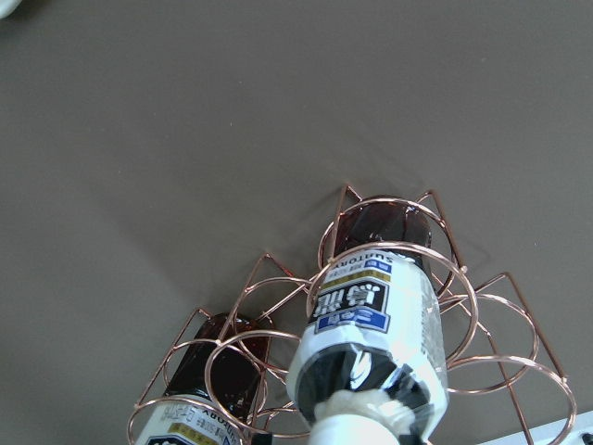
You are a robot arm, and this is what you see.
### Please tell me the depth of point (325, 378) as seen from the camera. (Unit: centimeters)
The z-distance from the camera to point (325, 378) is 15.3 cm.

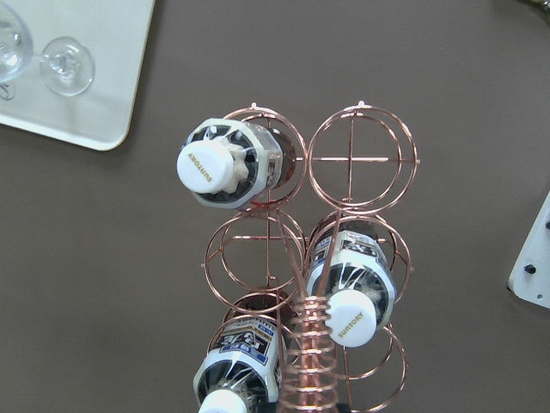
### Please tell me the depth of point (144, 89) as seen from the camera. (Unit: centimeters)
The z-distance from the camera to point (144, 89) is 50.9 cm.

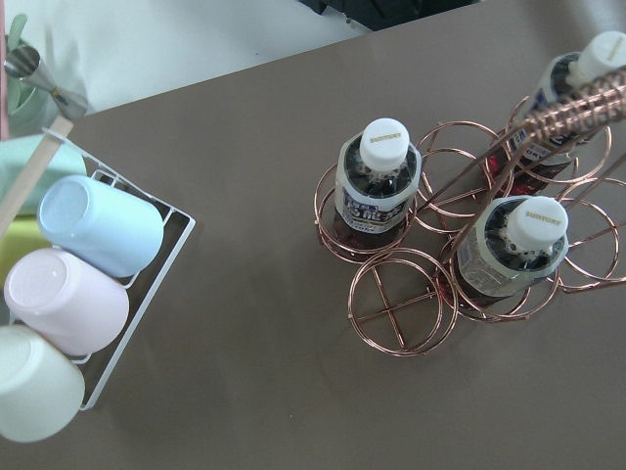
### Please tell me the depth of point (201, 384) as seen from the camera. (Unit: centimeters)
The z-distance from the camera to point (201, 384) is 43.8 cm.

